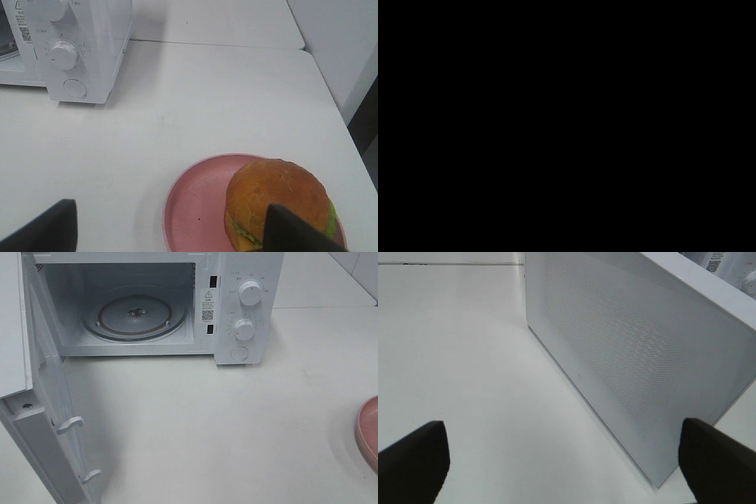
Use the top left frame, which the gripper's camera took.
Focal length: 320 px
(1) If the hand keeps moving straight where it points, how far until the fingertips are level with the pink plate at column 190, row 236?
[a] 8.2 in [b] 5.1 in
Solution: a
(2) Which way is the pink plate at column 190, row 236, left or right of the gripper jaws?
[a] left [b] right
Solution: b
